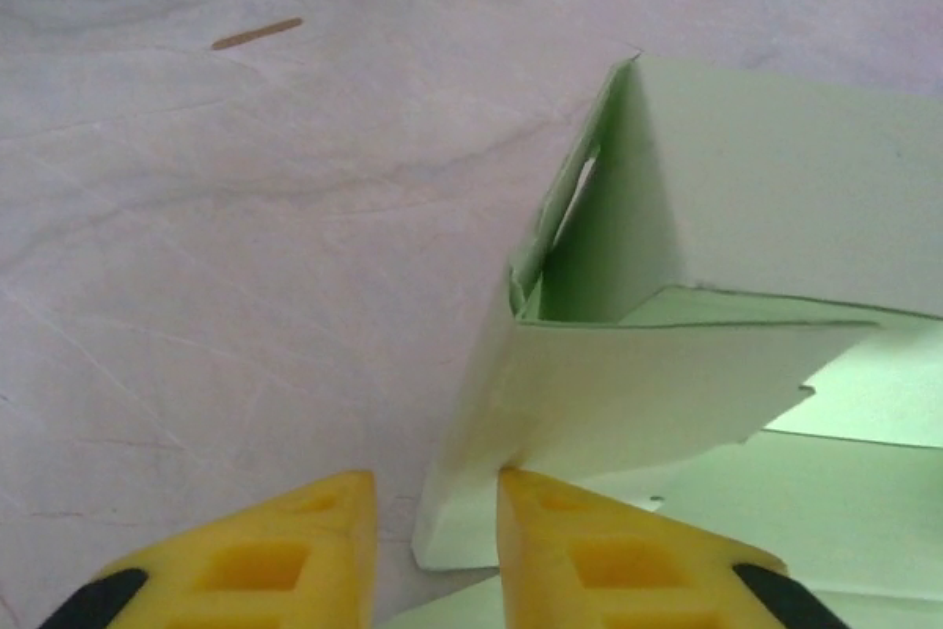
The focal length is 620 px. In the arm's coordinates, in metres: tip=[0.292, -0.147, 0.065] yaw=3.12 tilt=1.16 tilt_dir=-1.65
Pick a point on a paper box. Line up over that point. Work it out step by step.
Paper box: pixel (739, 227)
Going straight down, the gripper lands at: (405, 588)
Gap right in the image ~ 0.026 m
Gap up in the image ~ 0.013 m
Image right, in the arm's axes = (cos(yaw), sin(yaw)) = (cos(3.12), sin(3.12)) = (-1.000, 0.022)
Image up, in the arm's axes = (-sin(yaw), cos(yaw)) = (-0.022, -1.000)
Move = gap right * image right + gap up * image up = 0.026 * (-1.000, 0.022) + 0.013 * (-0.022, -1.000) = (-0.026, -0.012) m
Target = tip + move = (0.292, -0.147) + (-0.026, -0.012) = (0.266, -0.159) m
Length of the move = sqrt((-0.026)**2 + (-0.012)**2) = 0.029 m
Lined up already (within 0.02 m)? 0.029 >= 0.02, so no
